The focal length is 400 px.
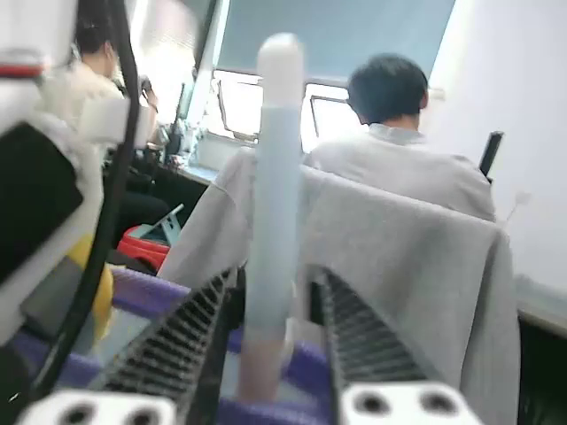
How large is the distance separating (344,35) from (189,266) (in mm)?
2115

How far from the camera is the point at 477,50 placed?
1.86 meters

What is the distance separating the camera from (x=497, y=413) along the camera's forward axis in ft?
1.47

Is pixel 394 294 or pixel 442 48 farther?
pixel 442 48

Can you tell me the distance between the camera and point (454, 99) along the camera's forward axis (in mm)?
1910

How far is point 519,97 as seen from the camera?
1739mm

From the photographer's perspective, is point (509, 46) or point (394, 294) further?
point (509, 46)

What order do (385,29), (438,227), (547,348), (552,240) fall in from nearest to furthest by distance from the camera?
(438,227) < (547,348) < (552,240) < (385,29)

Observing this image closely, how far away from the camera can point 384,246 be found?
1.592ft

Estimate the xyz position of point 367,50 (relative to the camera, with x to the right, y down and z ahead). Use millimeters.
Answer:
(491, -885, 2247)

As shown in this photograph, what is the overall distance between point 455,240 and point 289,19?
8.069 feet

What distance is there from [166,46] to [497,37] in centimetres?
208.2

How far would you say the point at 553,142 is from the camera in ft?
5.40

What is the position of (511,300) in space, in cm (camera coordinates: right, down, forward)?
(27.0, 10.6, 46.8)

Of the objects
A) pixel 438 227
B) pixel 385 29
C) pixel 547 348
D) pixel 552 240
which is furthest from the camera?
pixel 385 29

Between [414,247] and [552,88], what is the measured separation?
1625mm

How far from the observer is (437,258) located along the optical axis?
0.47 m

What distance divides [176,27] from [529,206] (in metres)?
2.48

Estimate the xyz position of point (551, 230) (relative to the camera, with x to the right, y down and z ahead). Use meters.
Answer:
(1.090, 0.085, 1.612)

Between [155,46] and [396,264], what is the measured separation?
278.4 cm

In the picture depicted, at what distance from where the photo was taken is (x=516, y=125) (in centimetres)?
174.2

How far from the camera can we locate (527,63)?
5.669 ft
